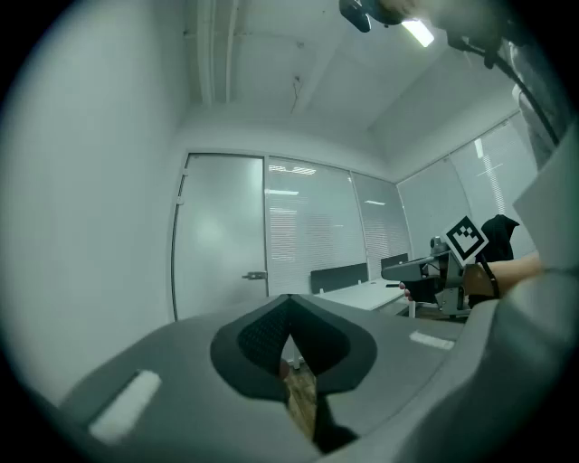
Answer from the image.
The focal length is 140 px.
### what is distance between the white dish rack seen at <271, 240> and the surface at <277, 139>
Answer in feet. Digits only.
No white dish rack in view

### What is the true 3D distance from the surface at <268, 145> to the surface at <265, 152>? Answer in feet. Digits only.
0.5

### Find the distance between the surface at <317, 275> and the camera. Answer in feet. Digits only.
4.2

